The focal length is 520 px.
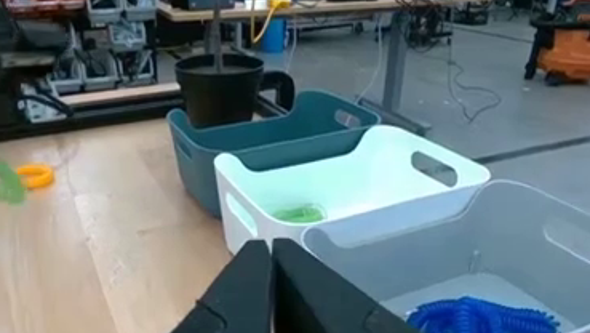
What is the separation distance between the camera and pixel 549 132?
3147mm

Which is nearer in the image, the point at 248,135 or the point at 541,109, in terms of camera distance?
the point at 248,135

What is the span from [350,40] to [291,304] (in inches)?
194.61

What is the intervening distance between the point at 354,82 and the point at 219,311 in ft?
11.748

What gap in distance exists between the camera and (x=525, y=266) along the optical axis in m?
0.415

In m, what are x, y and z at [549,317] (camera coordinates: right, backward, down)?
(0.171, -0.381, 0.104)

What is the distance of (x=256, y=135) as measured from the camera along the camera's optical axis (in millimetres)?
611

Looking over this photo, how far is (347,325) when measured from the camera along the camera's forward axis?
0.070 m

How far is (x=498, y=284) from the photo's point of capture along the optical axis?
0.425m

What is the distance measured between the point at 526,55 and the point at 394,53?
2.213 metres

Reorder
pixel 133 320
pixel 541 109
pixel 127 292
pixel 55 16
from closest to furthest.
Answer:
pixel 133 320 → pixel 127 292 → pixel 55 16 → pixel 541 109

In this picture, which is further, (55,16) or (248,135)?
(55,16)

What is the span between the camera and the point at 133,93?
83.0cm

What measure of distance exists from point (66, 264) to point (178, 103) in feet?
1.314

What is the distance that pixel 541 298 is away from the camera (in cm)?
40.7

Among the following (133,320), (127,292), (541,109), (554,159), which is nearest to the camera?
(133,320)

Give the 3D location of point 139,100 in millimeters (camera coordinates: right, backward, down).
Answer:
(-246, -791, -105)

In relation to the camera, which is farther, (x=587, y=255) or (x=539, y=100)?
(x=539, y=100)

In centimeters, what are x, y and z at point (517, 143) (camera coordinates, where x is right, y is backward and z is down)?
(116.8, -297.8, -12.3)

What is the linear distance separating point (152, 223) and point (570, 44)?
4.047 meters

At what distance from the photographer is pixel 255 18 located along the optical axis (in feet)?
7.917

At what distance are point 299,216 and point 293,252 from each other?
39.6 centimetres

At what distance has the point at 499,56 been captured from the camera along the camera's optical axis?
472.6 centimetres
